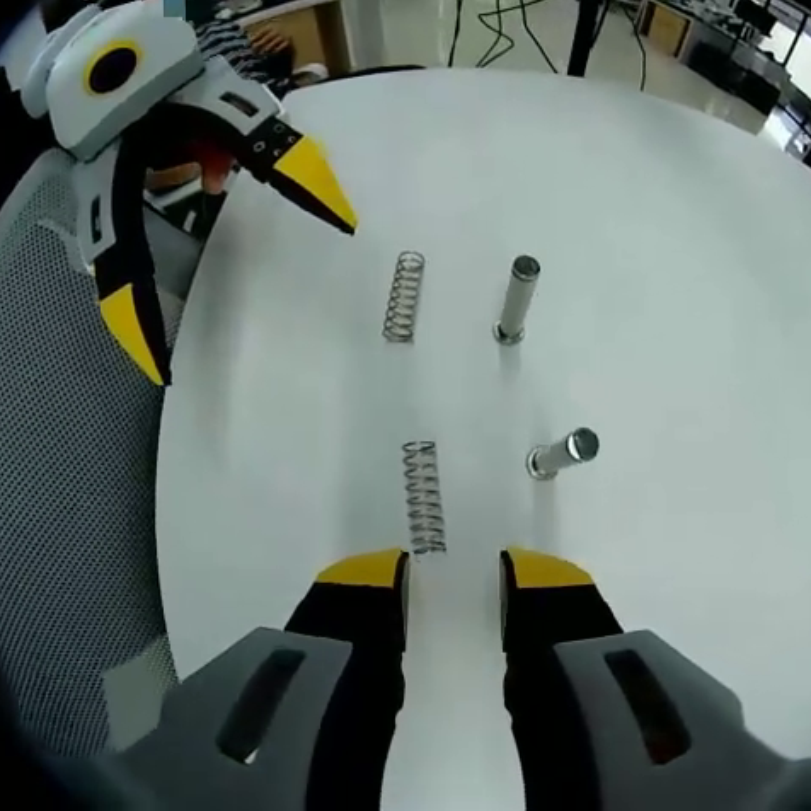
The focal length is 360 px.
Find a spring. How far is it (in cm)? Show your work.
Pixel: (421, 462)
Opposite edges: (418, 441), (429, 551)
Apparent span = √((429 - 418)² + (551 - 441)²) = 111 px
Real span ≈ 5.3 cm
Distance from the camera = focal length × real span / apparent span = 360 × 5.3 / 111 = 17.2 cm
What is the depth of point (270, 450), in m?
0.175
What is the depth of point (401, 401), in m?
0.181
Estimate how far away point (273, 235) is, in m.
0.222
